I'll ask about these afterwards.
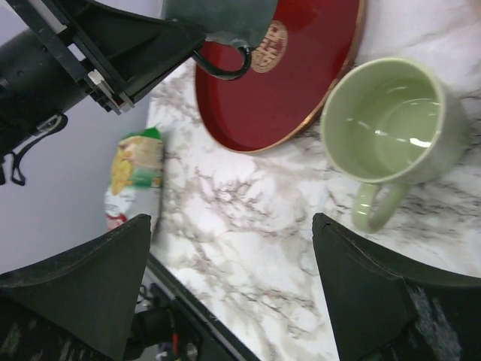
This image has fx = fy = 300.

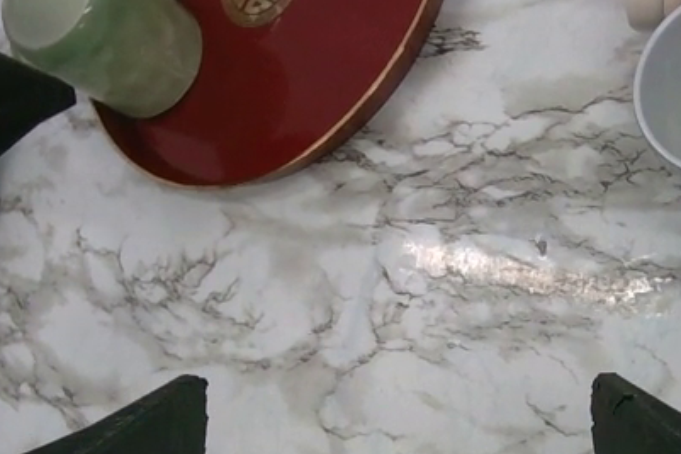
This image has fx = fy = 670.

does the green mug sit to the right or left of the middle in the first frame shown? Right.
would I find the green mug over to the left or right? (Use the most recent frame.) Left.
